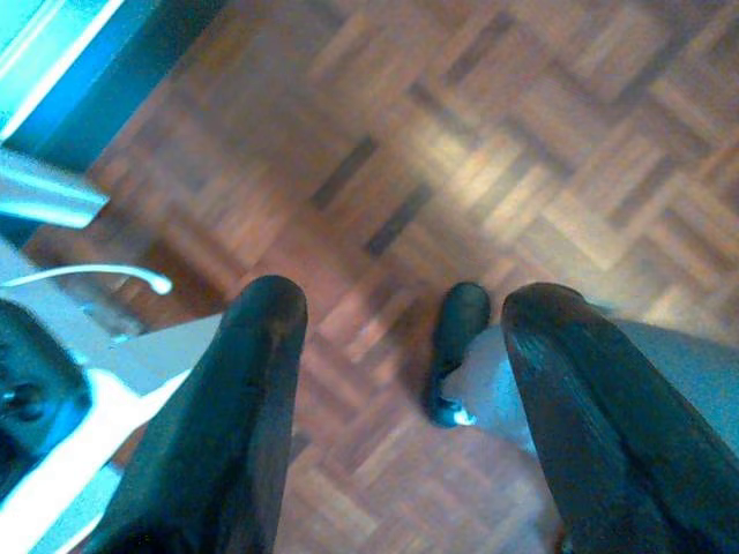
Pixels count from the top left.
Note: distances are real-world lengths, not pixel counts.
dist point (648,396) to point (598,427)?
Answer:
Approximately 0.8 centimeters.
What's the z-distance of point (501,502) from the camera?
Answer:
Approximately 67.1 centimeters.
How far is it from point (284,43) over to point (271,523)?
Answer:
Approximately 70.5 centimeters.
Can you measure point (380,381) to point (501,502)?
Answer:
Approximately 24.7 centimeters.
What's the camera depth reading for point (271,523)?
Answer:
Approximately 7.0 centimeters.
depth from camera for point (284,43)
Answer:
Approximately 66.2 centimeters.
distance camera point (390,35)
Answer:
Approximately 65.7 centimeters.
